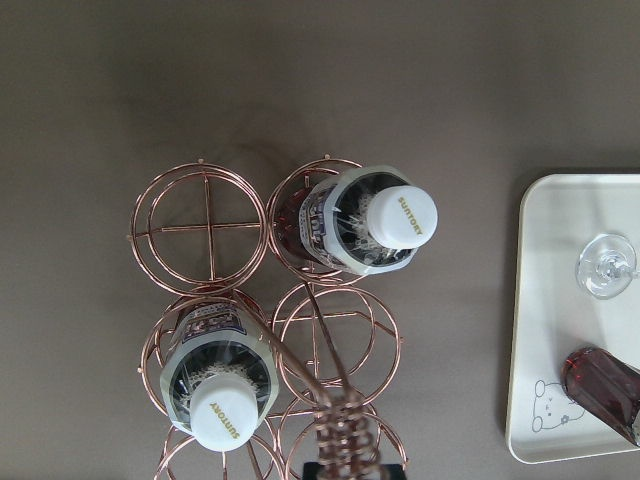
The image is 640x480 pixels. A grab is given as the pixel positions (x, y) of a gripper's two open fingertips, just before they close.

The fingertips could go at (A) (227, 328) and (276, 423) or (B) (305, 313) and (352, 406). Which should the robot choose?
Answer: A

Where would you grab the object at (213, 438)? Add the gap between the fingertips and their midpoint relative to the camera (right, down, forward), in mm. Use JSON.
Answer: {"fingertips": [[149, 384], [289, 408]], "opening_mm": 73, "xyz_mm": [-51, 80, 242]}

